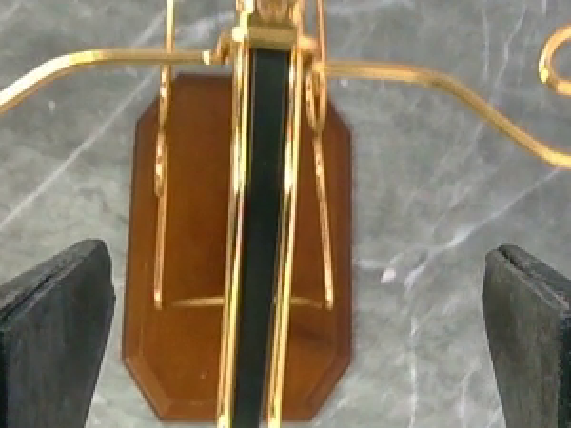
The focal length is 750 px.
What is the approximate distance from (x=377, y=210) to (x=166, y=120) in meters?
0.148

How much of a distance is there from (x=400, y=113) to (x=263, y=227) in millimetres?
324

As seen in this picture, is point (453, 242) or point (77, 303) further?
point (453, 242)

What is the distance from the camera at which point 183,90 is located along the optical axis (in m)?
0.480

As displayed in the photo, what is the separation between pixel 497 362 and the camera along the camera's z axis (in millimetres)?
135

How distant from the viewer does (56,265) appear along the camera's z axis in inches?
5.19

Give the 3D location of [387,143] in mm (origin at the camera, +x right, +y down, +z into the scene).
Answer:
(69, -48, 502)

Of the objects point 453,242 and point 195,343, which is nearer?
point 195,343

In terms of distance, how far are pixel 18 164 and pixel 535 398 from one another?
16.52 inches

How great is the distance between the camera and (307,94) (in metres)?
0.207

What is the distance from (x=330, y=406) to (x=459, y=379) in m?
0.085

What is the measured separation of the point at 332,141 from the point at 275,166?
0.290 metres

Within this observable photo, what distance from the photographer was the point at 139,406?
0.457m

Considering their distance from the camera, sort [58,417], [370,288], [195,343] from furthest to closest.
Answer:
[370,288] > [195,343] > [58,417]

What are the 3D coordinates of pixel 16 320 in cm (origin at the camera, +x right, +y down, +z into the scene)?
(-3.7, 1.5, 10.7)

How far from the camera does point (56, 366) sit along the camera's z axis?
12.3cm

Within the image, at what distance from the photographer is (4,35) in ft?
1.596

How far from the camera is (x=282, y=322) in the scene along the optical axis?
0.727 ft

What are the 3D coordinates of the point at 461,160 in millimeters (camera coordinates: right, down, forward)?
(121, -37, 506)

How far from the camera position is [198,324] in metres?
0.456

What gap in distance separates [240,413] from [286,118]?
0.099 meters

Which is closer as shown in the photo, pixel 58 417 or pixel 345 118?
pixel 58 417

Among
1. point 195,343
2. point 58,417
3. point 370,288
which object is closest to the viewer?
point 58,417
